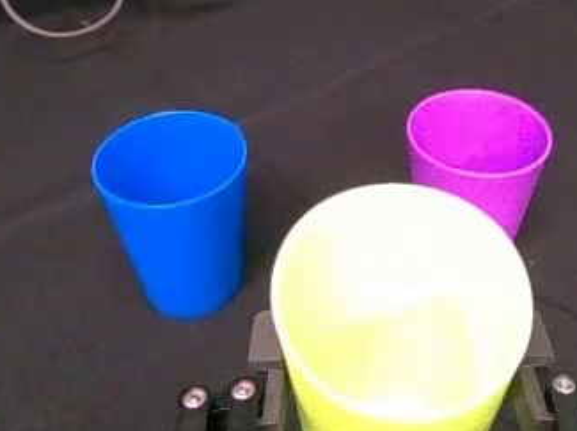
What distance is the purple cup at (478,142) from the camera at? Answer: ~35.4 cm
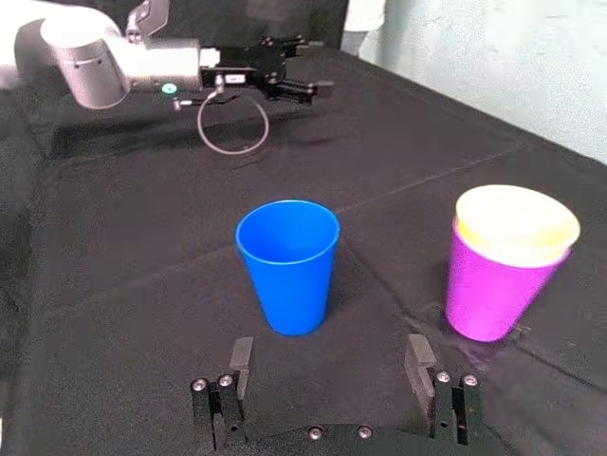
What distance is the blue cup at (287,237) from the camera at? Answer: ~27.3 cm
